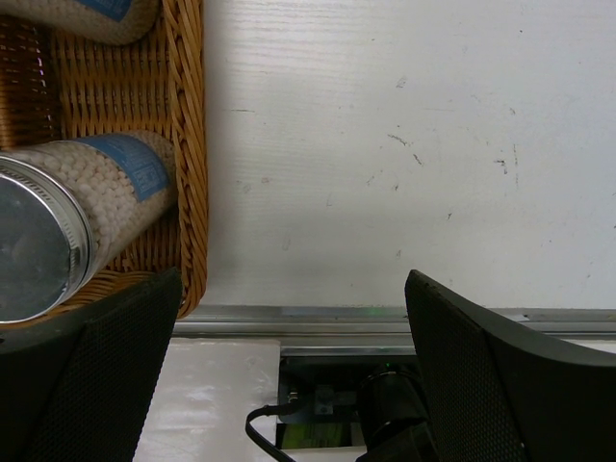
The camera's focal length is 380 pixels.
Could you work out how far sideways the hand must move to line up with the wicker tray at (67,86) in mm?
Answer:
Left by 152 millimeters
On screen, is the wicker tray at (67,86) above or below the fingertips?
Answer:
Above
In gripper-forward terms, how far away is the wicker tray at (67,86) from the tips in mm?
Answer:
148 millimeters
